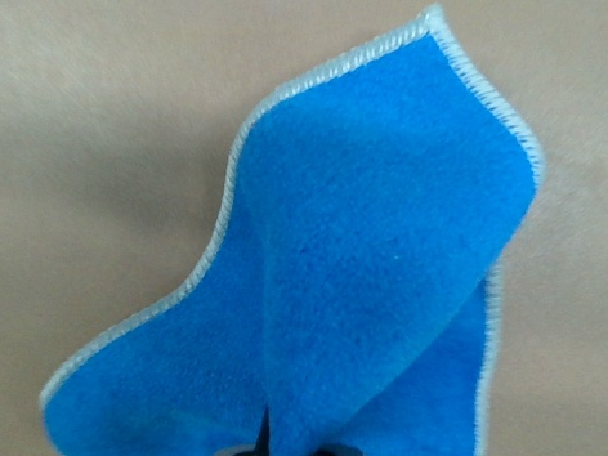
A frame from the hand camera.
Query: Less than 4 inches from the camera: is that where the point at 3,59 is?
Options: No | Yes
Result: No
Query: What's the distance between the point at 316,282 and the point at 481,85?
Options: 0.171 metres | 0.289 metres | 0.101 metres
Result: 0.101 metres
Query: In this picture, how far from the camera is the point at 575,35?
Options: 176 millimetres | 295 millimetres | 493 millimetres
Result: 176 millimetres
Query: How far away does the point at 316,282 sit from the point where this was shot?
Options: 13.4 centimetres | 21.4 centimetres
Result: 13.4 centimetres
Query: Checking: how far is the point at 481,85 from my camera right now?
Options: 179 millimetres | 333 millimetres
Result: 179 millimetres
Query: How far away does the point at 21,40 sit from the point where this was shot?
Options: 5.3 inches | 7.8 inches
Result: 7.8 inches
